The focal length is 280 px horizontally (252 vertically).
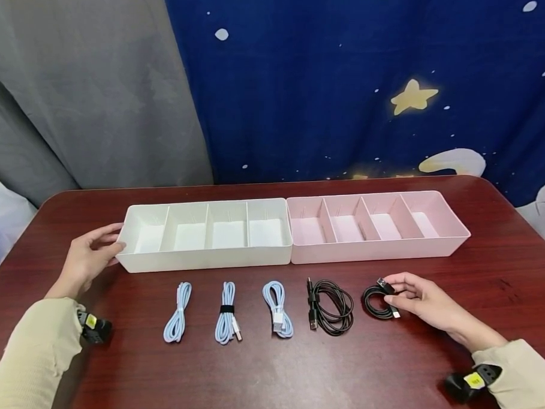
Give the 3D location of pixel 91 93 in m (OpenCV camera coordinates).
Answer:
(-0.302, -0.206, 0.458)

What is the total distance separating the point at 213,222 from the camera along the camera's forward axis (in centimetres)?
55.5

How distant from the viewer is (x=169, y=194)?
0.629 metres

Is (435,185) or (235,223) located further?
(435,185)

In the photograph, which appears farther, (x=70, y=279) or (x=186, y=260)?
(x=186, y=260)

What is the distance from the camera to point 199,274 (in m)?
0.488

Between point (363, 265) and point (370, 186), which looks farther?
point (370, 186)

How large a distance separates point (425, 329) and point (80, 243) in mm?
530

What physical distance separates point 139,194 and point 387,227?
534mm

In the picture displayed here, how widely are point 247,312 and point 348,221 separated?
10.63 inches

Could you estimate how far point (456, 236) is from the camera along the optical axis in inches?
18.66

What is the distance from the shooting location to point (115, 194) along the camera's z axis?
635 mm

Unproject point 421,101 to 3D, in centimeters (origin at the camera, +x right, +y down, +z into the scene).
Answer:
(26.5, -20.3, 51.3)

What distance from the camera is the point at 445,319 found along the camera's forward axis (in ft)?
1.205

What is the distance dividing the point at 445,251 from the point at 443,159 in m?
0.246

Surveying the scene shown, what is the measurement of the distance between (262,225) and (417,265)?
0.941 ft

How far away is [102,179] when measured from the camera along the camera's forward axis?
61.8 centimetres

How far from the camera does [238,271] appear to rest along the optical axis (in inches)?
19.45

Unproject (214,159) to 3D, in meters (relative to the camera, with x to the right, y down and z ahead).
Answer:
(-0.121, -0.105, 0.584)

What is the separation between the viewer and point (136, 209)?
49.6cm

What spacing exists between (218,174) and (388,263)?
39.2 centimetres

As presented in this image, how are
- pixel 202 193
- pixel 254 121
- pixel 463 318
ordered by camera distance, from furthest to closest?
pixel 202 193 → pixel 254 121 → pixel 463 318

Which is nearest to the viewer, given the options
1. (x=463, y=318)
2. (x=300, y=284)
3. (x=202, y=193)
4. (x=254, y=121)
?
(x=463, y=318)
